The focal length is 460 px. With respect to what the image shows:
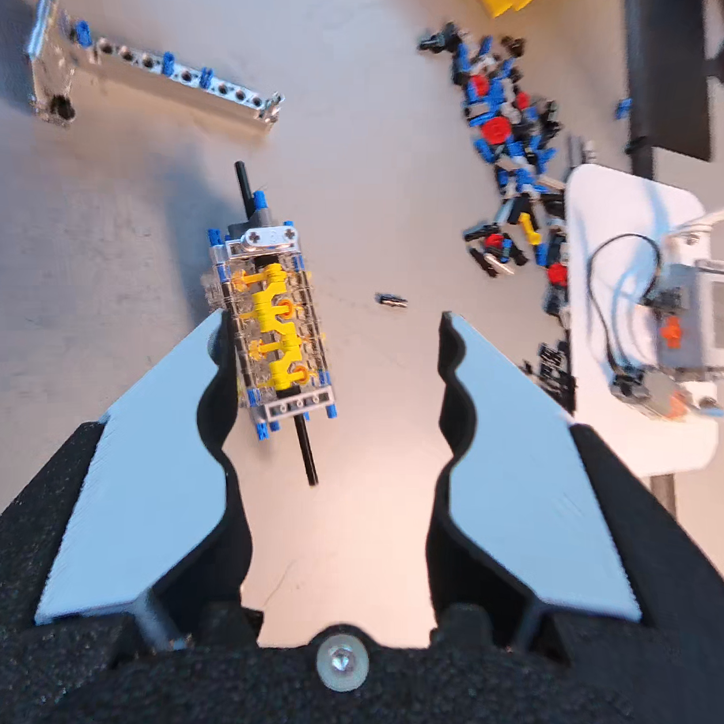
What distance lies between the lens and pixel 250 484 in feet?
0.73

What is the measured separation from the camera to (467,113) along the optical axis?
294mm

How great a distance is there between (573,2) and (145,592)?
451 mm

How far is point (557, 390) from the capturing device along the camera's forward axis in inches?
12.52

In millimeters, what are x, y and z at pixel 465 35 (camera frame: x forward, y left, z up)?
(293, -63, 203)

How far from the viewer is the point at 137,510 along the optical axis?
0.07 meters

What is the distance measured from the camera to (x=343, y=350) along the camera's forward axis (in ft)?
0.82

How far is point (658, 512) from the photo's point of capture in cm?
7.6

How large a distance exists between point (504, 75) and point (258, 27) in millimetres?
163

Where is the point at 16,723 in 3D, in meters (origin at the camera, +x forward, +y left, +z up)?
(0.048, 0.037, -0.039)

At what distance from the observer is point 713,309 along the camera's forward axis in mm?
331

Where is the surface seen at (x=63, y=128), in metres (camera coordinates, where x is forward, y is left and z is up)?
(0.194, 0.129, 0.100)

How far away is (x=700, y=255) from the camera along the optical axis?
0.40 m

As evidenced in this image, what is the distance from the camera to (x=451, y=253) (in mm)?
287
